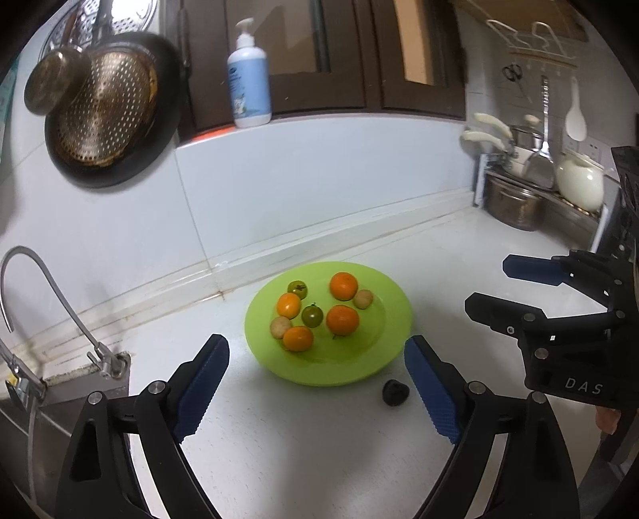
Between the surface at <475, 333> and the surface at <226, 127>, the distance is 18.6 inches.
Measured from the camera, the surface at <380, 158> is 16.5 inches away.
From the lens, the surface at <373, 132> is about 15.2 inches away.
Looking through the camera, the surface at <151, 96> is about 7.2 inches away.
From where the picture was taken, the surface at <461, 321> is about 11.6 inches away.
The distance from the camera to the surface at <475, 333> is 10.7 inches.
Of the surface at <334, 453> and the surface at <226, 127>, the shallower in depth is the surface at <334, 453>.
